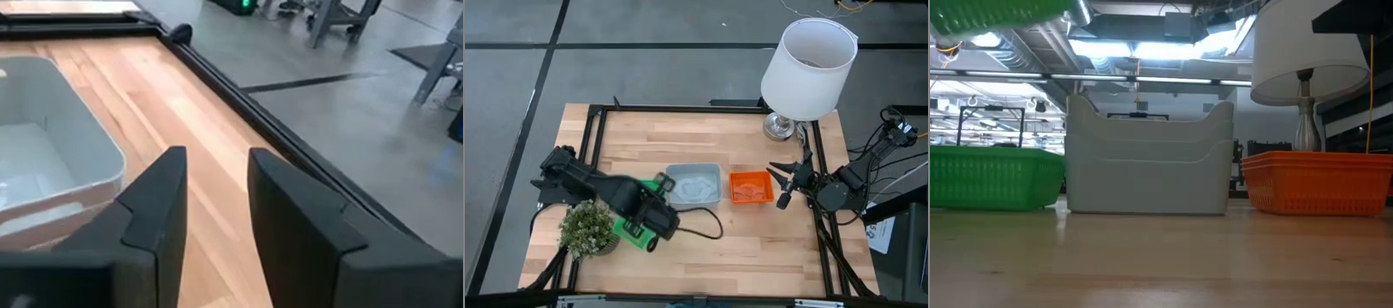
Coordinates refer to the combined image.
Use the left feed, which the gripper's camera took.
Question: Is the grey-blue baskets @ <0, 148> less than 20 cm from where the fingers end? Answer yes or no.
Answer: no

